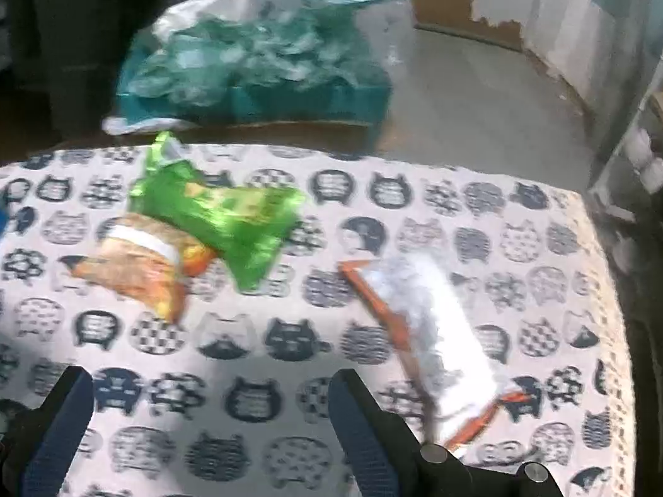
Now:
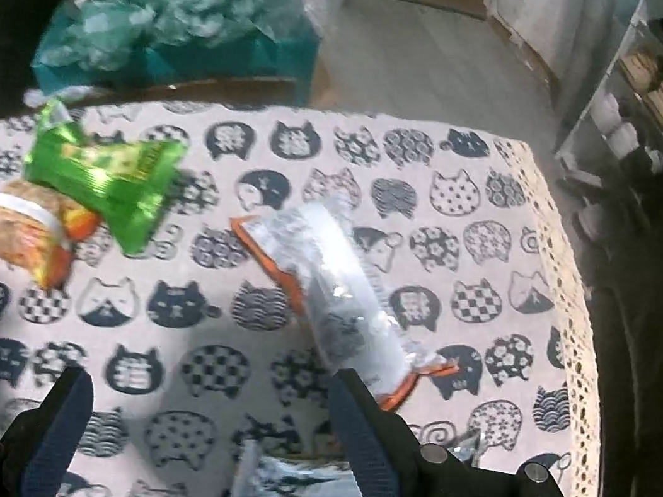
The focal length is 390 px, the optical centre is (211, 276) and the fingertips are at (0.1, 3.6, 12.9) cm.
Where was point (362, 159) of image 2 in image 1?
[444, 209]
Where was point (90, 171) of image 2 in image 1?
[216, 211]
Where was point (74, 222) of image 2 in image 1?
[193, 258]
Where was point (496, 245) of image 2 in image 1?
[554, 288]
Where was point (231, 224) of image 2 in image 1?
[340, 267]
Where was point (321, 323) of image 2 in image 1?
[428, 359]
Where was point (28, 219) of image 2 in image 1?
[154, 254]
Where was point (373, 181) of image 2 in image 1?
[455, 230]
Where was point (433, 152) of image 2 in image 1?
[504, 204]
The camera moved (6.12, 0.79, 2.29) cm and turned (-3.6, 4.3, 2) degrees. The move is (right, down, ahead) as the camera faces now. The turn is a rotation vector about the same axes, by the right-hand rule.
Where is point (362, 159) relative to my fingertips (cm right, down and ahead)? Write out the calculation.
Match in image 1: (444, 209)
Lens distortion: too large to triangulate
Depth by eye ≈ 27.8 cm
Right of the camera ≈ 11.8 cm
Down from the camera ≈ -9.1 cm
Offset = (right, down, depth) - fingertips = (11.8, -9.1, 27.8) - (0.1, 3.6, 12.9) = (11.7, -12.7, 14.9) cm
If I closed now, would that point be between the fingertips? no
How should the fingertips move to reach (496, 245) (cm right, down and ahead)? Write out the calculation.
Match in image 1: (554, 288)
Lens distortion: too large to triangulate
Depth by eye ≈ 23.8 cm
Right of the camera ≈ 21.8 cm
Down from the camera ≈ -2.3 cm
Offset = (right, down, depth) - fingertips = (21.8, -2.3, 23.8) - (0.1, 3.6, 12.9) = (21.7, -5.9, 10.9) cm
If I closed now, would that point be between the fingertips? no
